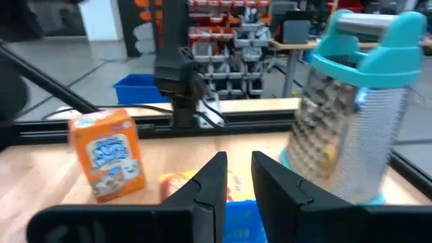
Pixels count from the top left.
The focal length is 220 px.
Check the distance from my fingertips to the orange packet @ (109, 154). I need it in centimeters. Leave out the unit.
24.1
